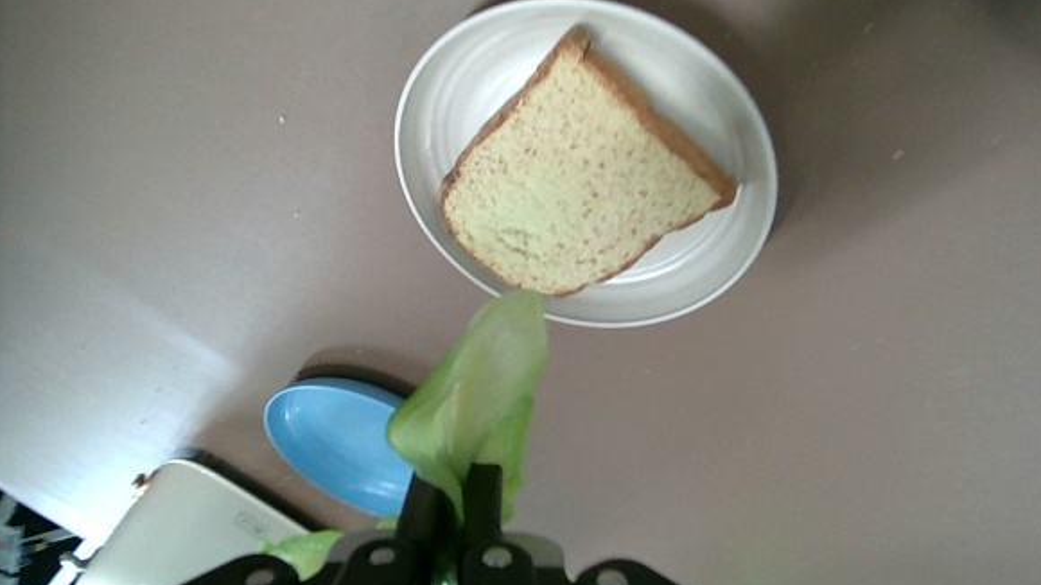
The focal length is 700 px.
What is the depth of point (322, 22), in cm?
37.3
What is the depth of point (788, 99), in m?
0.321
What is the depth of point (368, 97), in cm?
39.5
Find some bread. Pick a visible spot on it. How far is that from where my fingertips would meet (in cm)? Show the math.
Where the fingertips would meet: at (461, 505), depth ≈ 16.4 cm
Bread: at (577, 178), depth ≈ 35.5 cm
Ahead = object depth - fingertip depth = 35.5 - 16.4 = 19.1 cm
Right of the fingertips ≈ 4.6 cm
Down from the fingertips ≈ -9.7 cm
Straight-line distance = sqrt(ahead^2 + right^2 + down^2) = sqrt(19.1^2 + 4.6^2 + (-9.7)^2) = 21.9 cm
